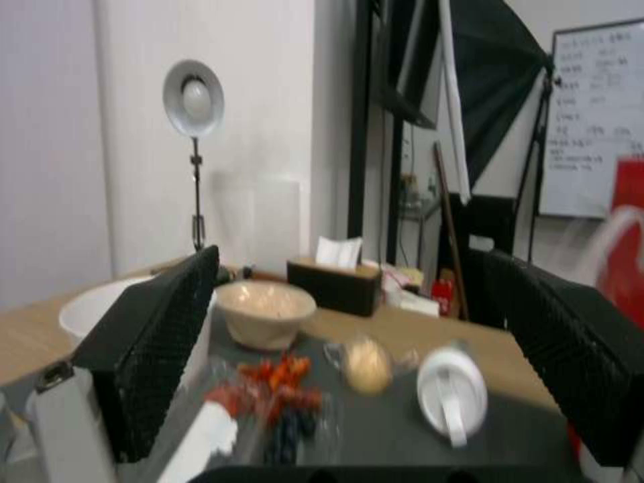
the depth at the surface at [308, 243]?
930 mm

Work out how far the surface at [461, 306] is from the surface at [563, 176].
1035 mm

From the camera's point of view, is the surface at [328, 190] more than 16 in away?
yes

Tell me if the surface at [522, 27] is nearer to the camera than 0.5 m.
no

